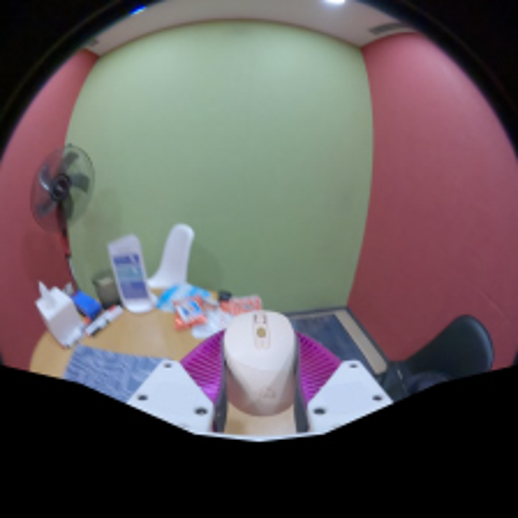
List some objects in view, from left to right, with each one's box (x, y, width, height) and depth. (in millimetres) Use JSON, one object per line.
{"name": "white chair", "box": [148, 224, 46, 65], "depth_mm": 964}
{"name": "blue plastic packet", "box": [157, 284, 56, 28], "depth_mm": 599}
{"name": "orange snack packet", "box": [173, 296, 33, 35], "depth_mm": 476}
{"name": "orange snack packet", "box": [220, 296, 41, 21], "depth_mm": 553}

